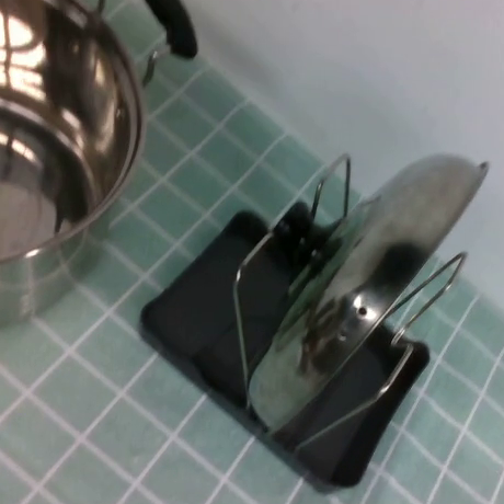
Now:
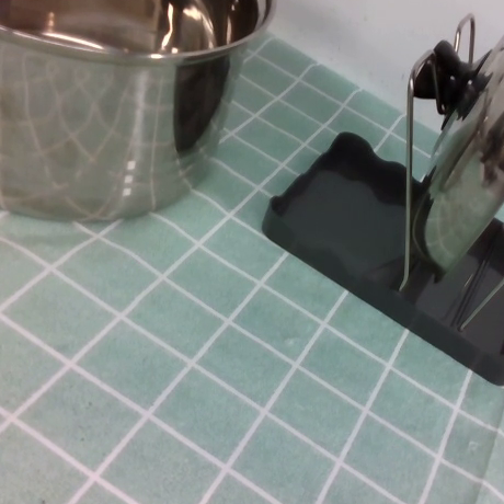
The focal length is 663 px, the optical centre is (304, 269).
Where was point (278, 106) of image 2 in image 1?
[190, 165]
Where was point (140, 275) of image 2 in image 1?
[6, 392]
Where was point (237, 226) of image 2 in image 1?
[113, 325]
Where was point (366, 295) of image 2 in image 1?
[221, 404]
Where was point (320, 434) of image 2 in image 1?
out of view
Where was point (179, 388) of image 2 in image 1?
out of view
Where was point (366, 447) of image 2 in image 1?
out of view
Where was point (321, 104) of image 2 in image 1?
[236, 160]
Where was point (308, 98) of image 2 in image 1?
[223, 152]
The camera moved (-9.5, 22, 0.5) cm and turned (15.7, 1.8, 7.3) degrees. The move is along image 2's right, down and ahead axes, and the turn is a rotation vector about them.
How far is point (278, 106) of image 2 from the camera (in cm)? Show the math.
Match in image 1: (190, 165)
Lens distortion: small
Corrected for the turn = (190, 165) rotated by (-15.7, -1.8, -7.3) degrees = (168, 364)
Parallax in y = 364 - 106 = 258 px
Pixels from centre = 364 - 269 = 95 px
Depth = (focal length * move down - pixels from centre * move ahead) / parallax = (663 * 22 - 95 * 0.5) / 258 = (14586 - 47.5) / 258 = 14538.5 / 258 = 56.4 cm
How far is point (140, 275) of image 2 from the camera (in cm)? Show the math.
Match in image 1: (6, 392)
Lens distortion: small
Corrected for the turn = (6, 392) rotated by (-15.7, -1.8, -7.3) degrees = (-20, 644)
Parallax in y = 644 - 275 = 369 px
Pixels from centre = 644 - 269 = 375 px
Depth = (focal length * move down - pixels from centre * move ahead) / parallax = (663 * 22 - 375 * 0.5) / 369 = (14586 - 187.5) / 369 = 14398.5 / 369 = 39.0 cm
